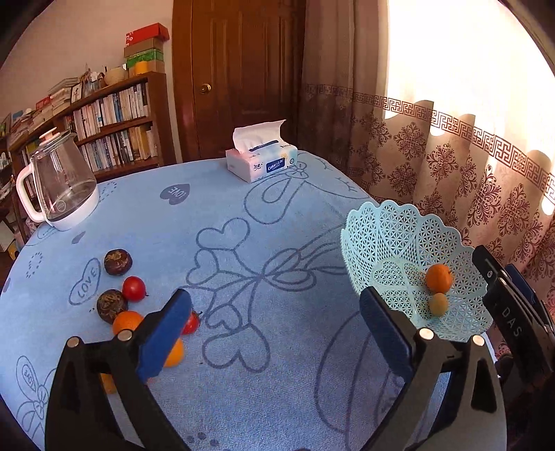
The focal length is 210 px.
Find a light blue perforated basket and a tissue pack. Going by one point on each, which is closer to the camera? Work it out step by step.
Light blue perforated basket: at (390, 245), depth ≈ 26.3 cm
Tissue pack: at (264, 160), depth ≈ 39.5 cm
Compare the depths: 26.3 < 39.5
Closer to the camera: light blue perforated basket
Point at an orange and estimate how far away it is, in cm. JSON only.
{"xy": [438, 276], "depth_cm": 19.5}
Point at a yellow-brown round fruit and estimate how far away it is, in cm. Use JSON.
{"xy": [438, 304], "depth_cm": 17.6}
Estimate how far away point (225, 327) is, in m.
0.187
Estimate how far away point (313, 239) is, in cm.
28.4
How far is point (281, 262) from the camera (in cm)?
25.4
